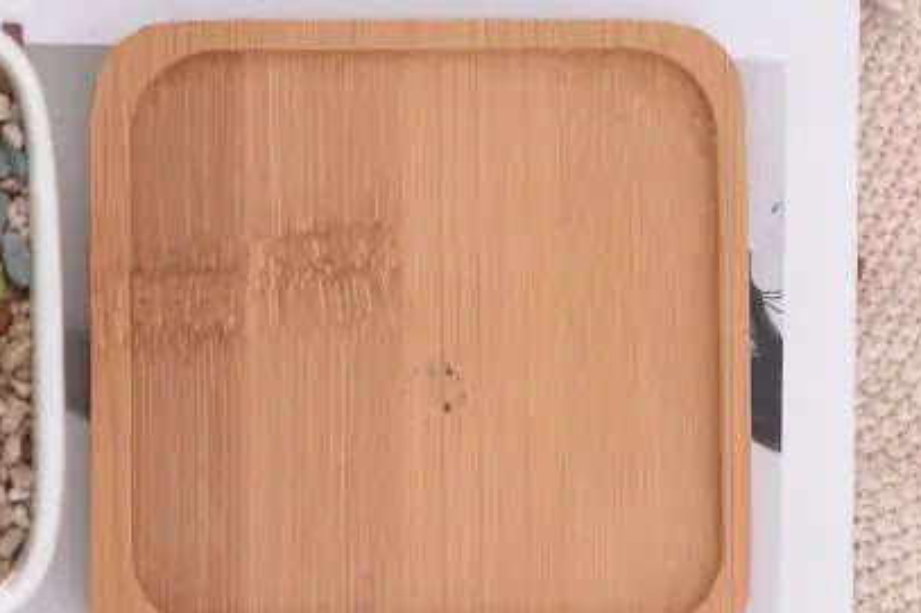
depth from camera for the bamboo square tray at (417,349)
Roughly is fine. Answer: 39cm
